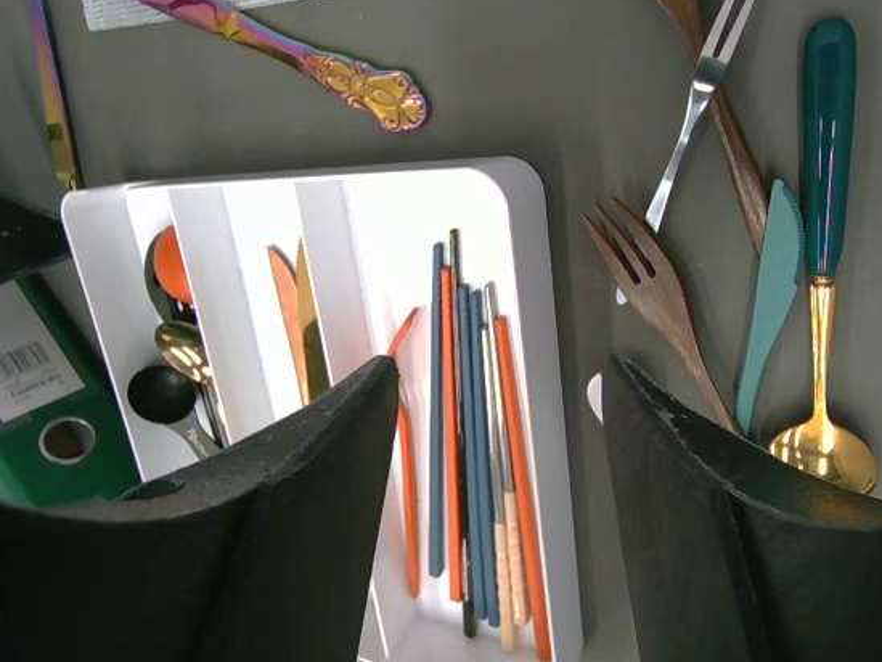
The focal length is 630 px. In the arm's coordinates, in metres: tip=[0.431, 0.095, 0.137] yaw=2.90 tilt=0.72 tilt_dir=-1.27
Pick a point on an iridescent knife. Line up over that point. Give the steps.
Iridescent knife: at (387, 92)
Spot straight below the gripper: (618, 265)
Gap right in the picture: about -0.105 m
Gap up in the picture: about 0.065 m
Picture right, in the arm's axes = (cos(yaw), sin(yaw)) = (cos(2.90), sin(2.90)) = (-0.971, 0.239)
Picture up, in the arm's axes = (-sin(yaw), cos(yaw)) = (-0.239, -0.971)
Move = gap right * picture right + gap up * picture up = -0.105 * (-0.971, 0.239) + 0.065 * (-0.239, -0.971) = (0.086, -0.088) m
Target = tip + move = (0.431, 0.095) + (0.086, -0.088) = (0.517, 0.007) m
Distance to move = sqrt(0.086^2 + (-0.088)^2) = 0.123 m
Lined up before the move (within 0.02 m)? 0.123 >= 0.02, so no
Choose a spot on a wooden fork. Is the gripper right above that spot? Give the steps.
Wooden fork: at (645, 272)
Spot straight below the gripper: (618, 265)
Gap right in the picture: about 0.011 m
Gap up in the picture: about -0.001 m
Picture right, in the arm's axes = (cos(yaw), sin(yaw)) = (cos(2.90), sin(2.90)) = (-0.971, 0.239)
Picture up, in the arm's axes = (-sin(yaw), cos(yaw)) = (-0.239, -0.971)
Move = gap right * picture right + gap up * picture up = 0.011 * (-0.971, 0.239) + (-0.001) * (-0.239, -0.971) = (-0.010, 0.004) m
Target = tip + move = (0.431, 0.095) + (-0.010, 0.004) = (0.421, 0.099) m
Distance to move = sqrt((-0.010)^2 + 0.004^2) = 0.011 m
Lined up (within 0.02 m)? 0.011 < 0.02, so yes
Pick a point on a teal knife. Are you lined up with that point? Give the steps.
Teal knife: at (779, 272)
Spot straight below the gripper: (618, 265)
Gap right in the picture: about 0.059 m
Gap up in the picture: about 0.004 m
Picture right, in the arm's axes = (cos(yaw), sin(yaw)) = (cos(2.90), sin(2.90)) = (-0.971, 0.239)
Picture up, in the arm's axes = (-sin(yaw), cos(yaw)) = (-0.239, -0.971)
Move = gap right * picture right + gap up * picture up = 0.059 * (-0.971, 0.239) + 0.004 * (-0.239, -0.971) = (-0.058, 0.010) m
Target = tip + move = (0.431, 0.095) + (-0.058, 0.010) = (0.373, 0.105) m
Distance to move = sqrt((-0.058)^2 + 0.010^2) = 0.059 m
Lined up (within 0.02 m)? 0.059 >= 0.02, so no
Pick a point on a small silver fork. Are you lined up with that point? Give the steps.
Small silver fork: at (715, 58)
Spot straight below the gripper: (618, 265)
Gap right in the picture: about 0.031 m
Gap up in the picture: about 0.076 m
Picture right, in the arm's axes = (cos(yaw), sin(yaw)) = (cos(2.90), sin(2.90)) = (-0.971, 0.239)
Picture up, in the arm's axes = (-sin(yaw), cos(yaw)) = (-0.239, -0.971)
Move = gap right * picture right + gap up * picture up = 0.031 * (-0.971, 0.239) + 0.076 * (-0.239, -0.971) = (-0.048, -0.066) m
Target = tip + move = (0.431, 0.095) + (-0.048, -0.066) = (0.383, 0.029) m
Distance to move = sqrt((-0.048)^2 + (-0.066)^2) = 0.082 m
Lined up (within 0.02 m)? 0.082 >= 0.02, so no
